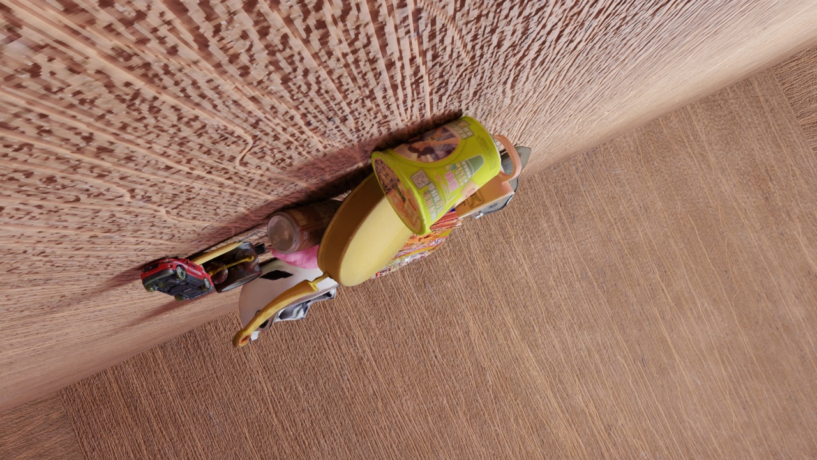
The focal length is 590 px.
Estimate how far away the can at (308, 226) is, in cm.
80.8
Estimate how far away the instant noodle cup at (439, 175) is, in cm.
68.1
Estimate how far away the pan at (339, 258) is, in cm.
81.5
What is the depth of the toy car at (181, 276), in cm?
77.9
